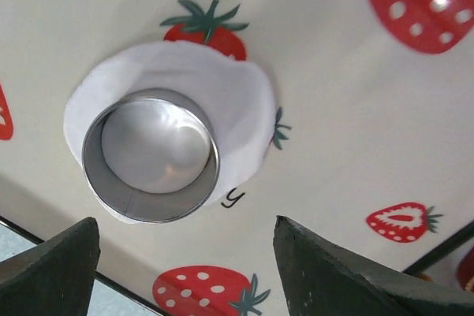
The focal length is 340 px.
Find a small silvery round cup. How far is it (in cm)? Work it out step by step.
Position in the image: (151, 154)
Opposite edges: (133, 93), (166, 221)
Size in the image = √((166 - 133)² + (221 - 93)²) = 132 px
Physical size ≈ 7.4 cm
Depth = focal length · physical size / size in the image = 340 · 7.4 / 132 = 19.1 cm
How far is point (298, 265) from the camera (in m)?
0.115
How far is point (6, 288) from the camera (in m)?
0.067
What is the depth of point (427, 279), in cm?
23.6
